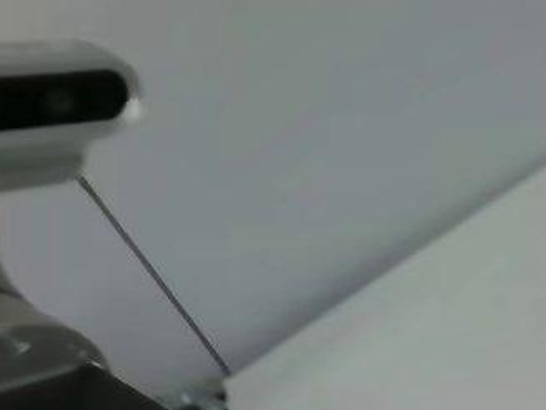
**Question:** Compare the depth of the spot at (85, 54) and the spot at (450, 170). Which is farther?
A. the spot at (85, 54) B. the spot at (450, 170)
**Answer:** B.

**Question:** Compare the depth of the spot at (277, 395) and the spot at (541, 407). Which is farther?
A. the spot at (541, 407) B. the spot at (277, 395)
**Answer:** B.

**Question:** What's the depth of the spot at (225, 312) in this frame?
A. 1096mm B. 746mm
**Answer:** B.

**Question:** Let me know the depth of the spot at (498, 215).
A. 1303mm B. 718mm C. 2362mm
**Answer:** B.

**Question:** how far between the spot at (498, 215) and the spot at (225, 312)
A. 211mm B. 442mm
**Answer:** A.

